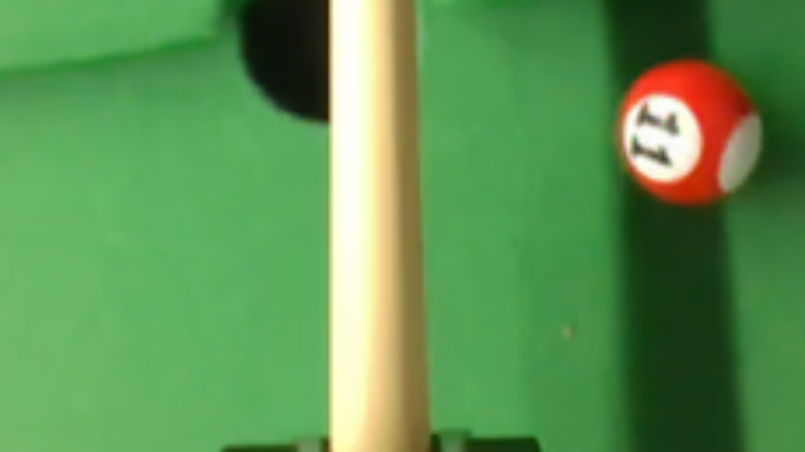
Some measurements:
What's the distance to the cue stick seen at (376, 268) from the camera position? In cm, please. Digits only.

17.6

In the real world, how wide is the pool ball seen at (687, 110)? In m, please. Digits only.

0.024

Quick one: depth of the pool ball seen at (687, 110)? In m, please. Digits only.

0.268

